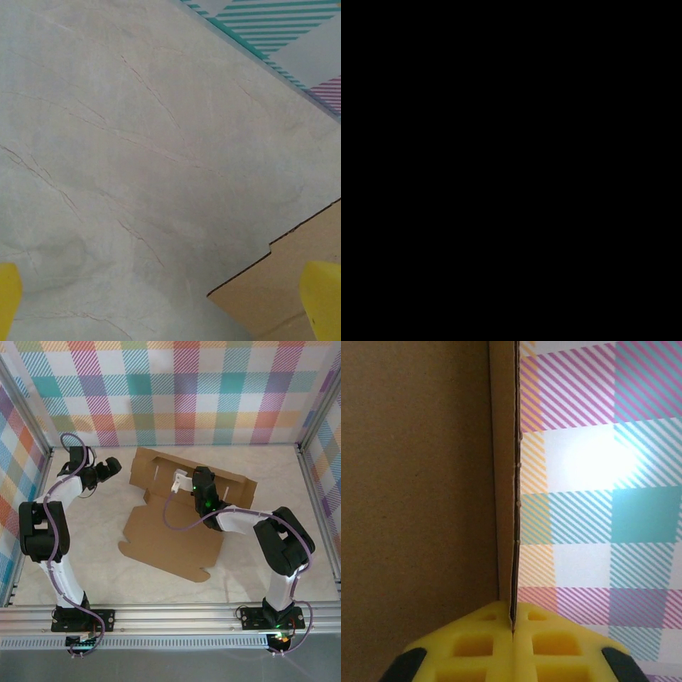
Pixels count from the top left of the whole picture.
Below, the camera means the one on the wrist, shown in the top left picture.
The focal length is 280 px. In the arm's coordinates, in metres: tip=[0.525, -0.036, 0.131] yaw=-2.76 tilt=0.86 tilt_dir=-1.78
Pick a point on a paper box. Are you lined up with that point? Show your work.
Paper box: at (303, 245)
Where the gripper would land, going straight down: (71, 257)
Error right in the image ≈ 0.099 m
Error up in the image ≈ 0.007 m
Image right, in the arm's axes = (cos(yaw), sin(yaw)) = (cos(-2.76), sin(-2.76)) = (-0.928, -0.372)
Image up, in the arm's axes = (-sin(yaw), cos(yaw)) = (0.372, -0.928)
Move = error right × image right + error up × image up = 0.099 × (-0.928, -0.372) + 0.007 × (0.372, -0.928) = (-0.089, -0.043) m
Target = tip + move = (0.525, -0.036) + (-0.089, -0.043) = (0.436, -0.079) m
Distance to move = √((-0.089)² + (-0.043)²) = 0.099 m
Lined up (within 0.02 m)? 0.099 ≥ 0.02, so no
